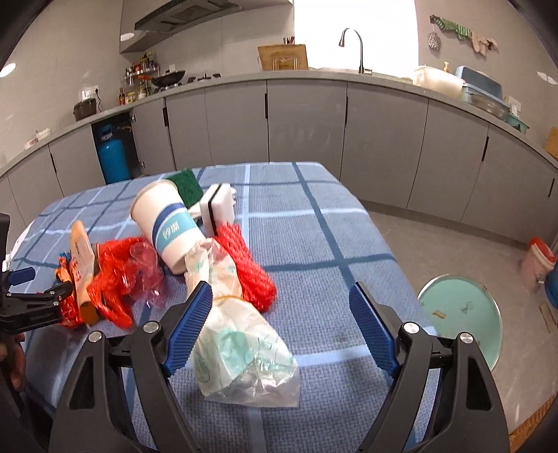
### Guess how far pixel (190, 131) is from the lens. I need it in m. Format: JSON
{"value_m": 1.294}

### What is the Euclidean distance between pixel (208, 138) and pixel (428, 84), in m? Format: JSON
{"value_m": 1.362}

### Pixel (305, 117) is how far from the camera, in m? Format: JSON
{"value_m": 1.023}

### Give the depth of pixel (273, 291) relative to the camera. I need it in m. Format: JSON
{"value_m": 0.172}

### between pixel (208, 138) and pixel (390, 144) which is further from camera
Format: JSON
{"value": "pixel (208, 138)"}

### Could you work out the distance between pixel (201, 320) and pixel (273, 291), in m? Format: JSON
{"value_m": 0.084}

